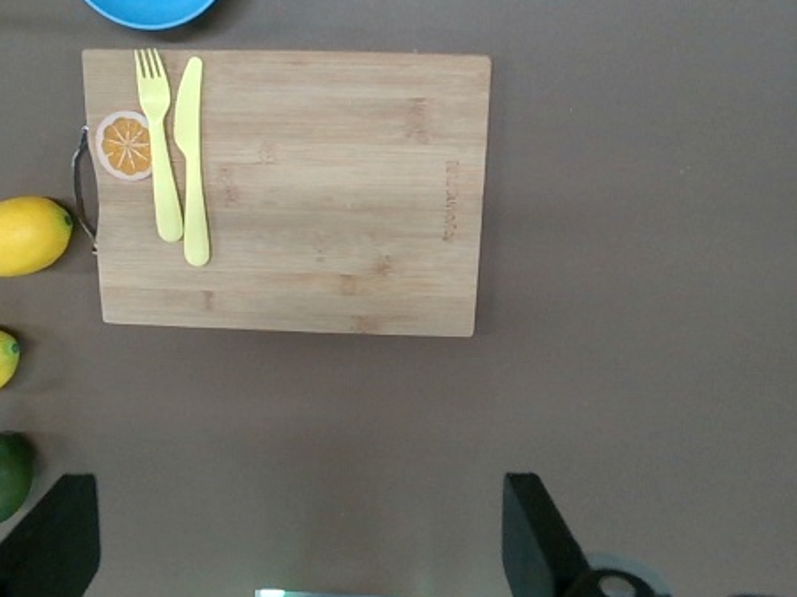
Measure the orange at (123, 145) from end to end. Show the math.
Actual span ≈ 5.7 cm
Edge pixels: (123, 110), (123, 179)
Apparent span = 179 − 110 = 69 px
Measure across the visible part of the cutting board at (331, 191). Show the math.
Actual span ≈ 31.9 cm
Edge pixels: (98, 185), (483, 196)
Apparent span = √((483 − 98)² + (196 − 185)²) = 385 px
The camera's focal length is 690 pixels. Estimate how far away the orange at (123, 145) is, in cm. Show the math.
Depth = focal length × actual span / apparent span = 690 × 5.7 / 69 = 57.0 cm
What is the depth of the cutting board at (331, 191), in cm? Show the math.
Depth = focal length × actual span / apparent span = 690 × 31.9 / 385 = 57.2 cm
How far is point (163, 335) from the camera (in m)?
0.621
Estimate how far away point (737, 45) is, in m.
0.536
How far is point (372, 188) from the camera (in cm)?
56.5
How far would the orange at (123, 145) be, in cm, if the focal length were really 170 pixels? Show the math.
Depth = focal length × actual span / apparent span = 170 × 5.7 / 69 = 14.0 cm
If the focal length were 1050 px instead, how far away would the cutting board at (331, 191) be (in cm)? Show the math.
Depth = focal length × actual span / apparent span = 1050 × 31.9 / 385 = 87.0 cm
